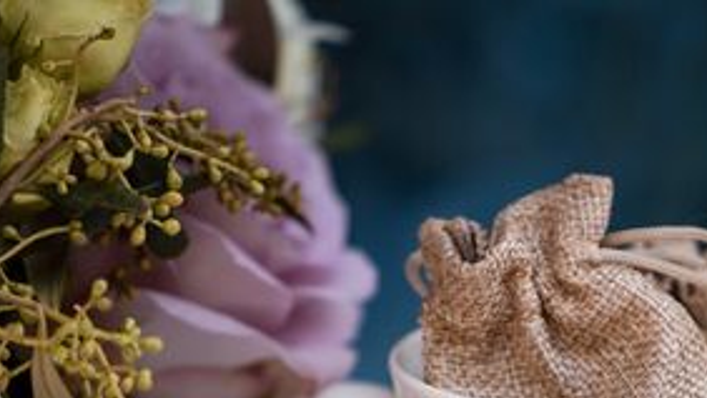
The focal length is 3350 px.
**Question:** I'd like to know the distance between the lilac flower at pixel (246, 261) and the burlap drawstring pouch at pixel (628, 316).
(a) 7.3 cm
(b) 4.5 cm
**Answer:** a

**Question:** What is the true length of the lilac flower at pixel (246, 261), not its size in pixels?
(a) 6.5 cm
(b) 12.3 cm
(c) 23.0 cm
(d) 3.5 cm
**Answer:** a

